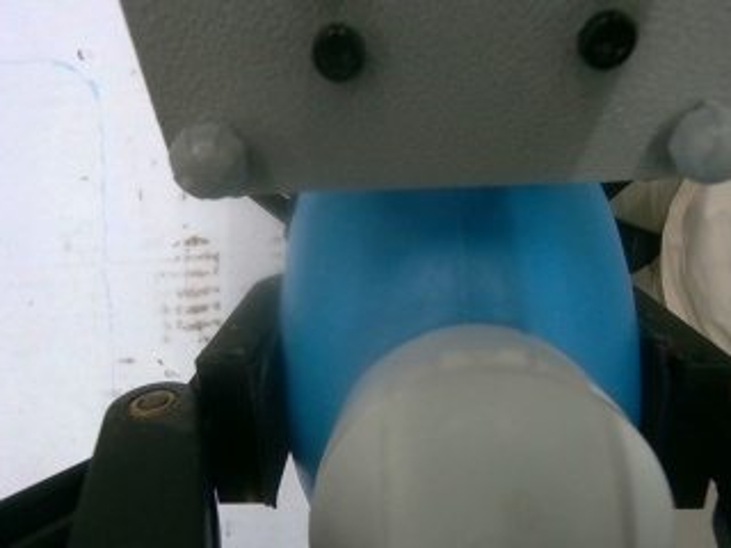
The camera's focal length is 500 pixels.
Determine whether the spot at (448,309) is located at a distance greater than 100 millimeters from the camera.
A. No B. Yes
A.
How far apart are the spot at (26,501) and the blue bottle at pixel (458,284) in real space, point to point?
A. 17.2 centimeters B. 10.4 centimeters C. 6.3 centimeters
C.
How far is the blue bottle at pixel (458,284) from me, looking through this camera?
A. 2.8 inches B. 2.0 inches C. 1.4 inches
A.
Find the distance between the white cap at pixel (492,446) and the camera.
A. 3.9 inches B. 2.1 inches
B.
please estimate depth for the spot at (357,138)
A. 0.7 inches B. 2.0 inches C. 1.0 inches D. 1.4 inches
B.
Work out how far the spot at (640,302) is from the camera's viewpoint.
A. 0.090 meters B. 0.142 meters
A.
